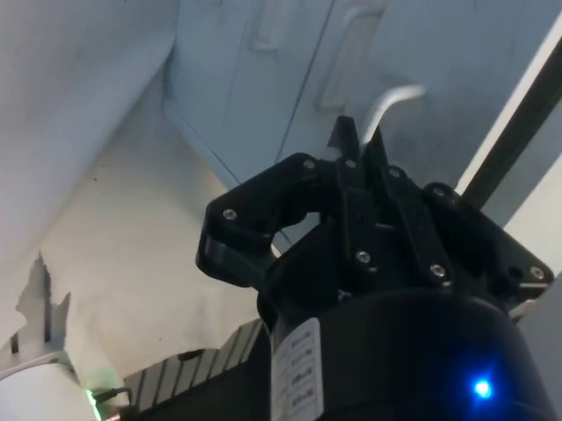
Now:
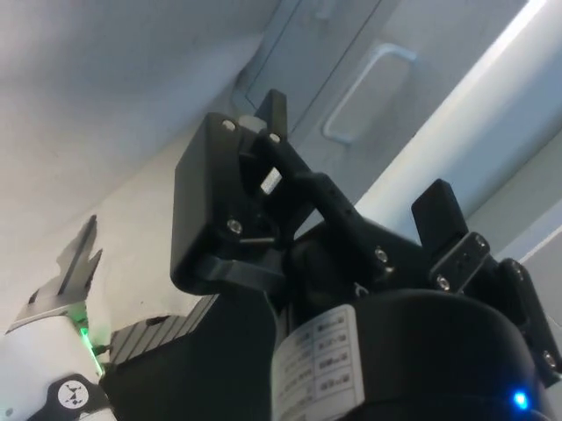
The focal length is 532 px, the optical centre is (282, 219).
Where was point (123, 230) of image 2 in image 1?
[91, 269]
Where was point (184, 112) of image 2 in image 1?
[96, 135]
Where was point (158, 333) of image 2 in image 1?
[200, 367]
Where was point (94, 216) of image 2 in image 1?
[39, 260]
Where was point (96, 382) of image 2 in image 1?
out of view
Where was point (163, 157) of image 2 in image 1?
[105, 187]
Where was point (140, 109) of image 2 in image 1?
[40, 139]
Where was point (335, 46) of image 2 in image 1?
[234, 30]
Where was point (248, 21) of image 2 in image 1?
[146, 20]
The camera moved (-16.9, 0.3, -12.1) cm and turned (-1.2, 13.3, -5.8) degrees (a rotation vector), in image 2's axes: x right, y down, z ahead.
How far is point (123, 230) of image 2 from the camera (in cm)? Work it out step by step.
Match in image 1: (91, 269)
Lens distortion: small
With the camera's turn undone = (91, 269) rotated by (1.2, -13.3, 5.8) degrees = (-68, 235)
Parallax in x = -68 - 123 = -191 px
Pixels from centre = -68 - 282 = -350 px
Depth = (focal length * move right - pixels from centre * move ahead) / parallax = (532 * (-16.9) - (-350) * (-12.1)) / (-191) = (-8990.8 - 4235) / (-191) = -13225.8 / (-191) = 69.2 cm
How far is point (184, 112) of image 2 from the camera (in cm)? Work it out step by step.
Match in image 1: (96, 135)
Lens distortion: small
With the camera's turn undone = (96, 135) rotated by (1.2, -13.3, 5.8) degrees = (-47, 85)
Parallax in x = -47 - 184 = -231 px
Pixels from centre = -47 - 282 = -329 px
Depth = (focal length * move right - pixels from centre * move ahead) / parallax = (532 * (-16.9) - (-329) * (-12.1)) / (-231) = (-8990.8 - 3980.9) / (-231) = -12971.7 / (-231) = 56.2 cm
